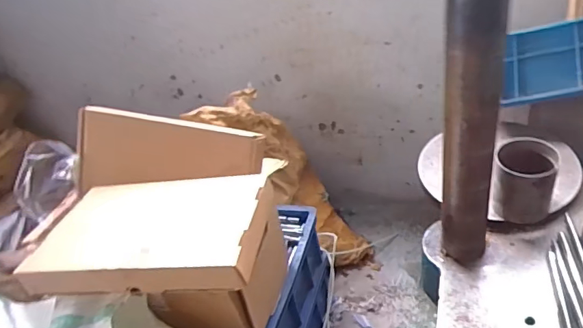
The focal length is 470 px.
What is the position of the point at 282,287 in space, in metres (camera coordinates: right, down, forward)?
(-0.011, 0.219, 0.850)

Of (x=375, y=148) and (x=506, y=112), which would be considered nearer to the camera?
(x=506, y=112)

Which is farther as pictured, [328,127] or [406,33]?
[328,127]

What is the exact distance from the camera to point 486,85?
1.574 ft

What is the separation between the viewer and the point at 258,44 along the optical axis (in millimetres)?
1241

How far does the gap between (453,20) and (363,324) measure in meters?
0.807

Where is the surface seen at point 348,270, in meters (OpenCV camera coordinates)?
(0.152, 0.275, 1.212)

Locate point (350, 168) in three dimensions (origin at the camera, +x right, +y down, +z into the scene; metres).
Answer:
(0.173, 0.013, 1.357)

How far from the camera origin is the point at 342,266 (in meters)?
1.203

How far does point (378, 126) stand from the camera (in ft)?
4.111

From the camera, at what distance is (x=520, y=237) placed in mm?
632

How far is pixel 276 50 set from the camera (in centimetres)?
120.3

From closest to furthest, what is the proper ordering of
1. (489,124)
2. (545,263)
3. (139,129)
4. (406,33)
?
(489,124)
(545,263)
(139,129)
(406,33)

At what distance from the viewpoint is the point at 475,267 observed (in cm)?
61.6

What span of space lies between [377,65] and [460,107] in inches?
26.37

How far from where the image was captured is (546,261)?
1.924ft

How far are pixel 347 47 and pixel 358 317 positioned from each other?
638 millimetres

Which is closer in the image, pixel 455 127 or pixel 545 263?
pixel 455 127

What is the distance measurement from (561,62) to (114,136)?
2.369 ft

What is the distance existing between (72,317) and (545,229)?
0.662m

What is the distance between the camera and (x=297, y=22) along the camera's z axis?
1.119 meters

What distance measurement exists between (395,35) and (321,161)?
41.5cm

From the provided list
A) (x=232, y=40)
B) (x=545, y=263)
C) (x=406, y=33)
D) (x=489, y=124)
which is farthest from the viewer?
(x=232, y=40)
